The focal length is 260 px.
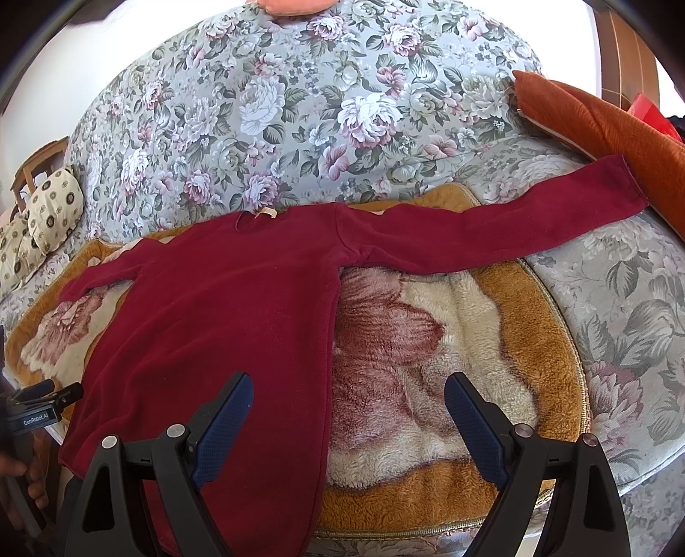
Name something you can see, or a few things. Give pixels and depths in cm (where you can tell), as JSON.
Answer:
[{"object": "pink flower", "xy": [428, 342], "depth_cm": 21.6}, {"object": "orange cushion", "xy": [607, 124]}, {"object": "floral sofa", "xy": [299, 107], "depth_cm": 41.1}]

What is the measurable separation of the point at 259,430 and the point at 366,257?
209 millimetres

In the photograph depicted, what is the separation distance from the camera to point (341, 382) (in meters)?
0.20

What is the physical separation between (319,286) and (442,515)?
0.22 meters

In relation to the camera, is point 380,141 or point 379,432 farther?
point 380,141

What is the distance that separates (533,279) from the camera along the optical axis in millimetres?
207

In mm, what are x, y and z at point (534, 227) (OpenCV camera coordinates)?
(208, -84, 227)

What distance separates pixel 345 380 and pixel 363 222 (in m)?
0.24

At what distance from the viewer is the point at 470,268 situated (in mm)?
262

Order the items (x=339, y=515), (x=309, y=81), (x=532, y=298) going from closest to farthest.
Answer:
(x=339, y=515) → (x=532, y=298) → (x=309, y=81)

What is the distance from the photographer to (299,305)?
252 mm

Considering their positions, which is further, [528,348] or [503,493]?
[528,348]

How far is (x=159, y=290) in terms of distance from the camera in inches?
12.05

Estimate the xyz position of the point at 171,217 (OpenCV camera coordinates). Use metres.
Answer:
(-0.413, -0.206, 0.506)

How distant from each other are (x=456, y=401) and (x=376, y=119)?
49.6cm

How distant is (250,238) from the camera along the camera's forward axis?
1.271 ft

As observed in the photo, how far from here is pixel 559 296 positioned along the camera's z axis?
18.0cm

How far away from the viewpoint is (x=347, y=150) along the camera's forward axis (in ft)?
1.41
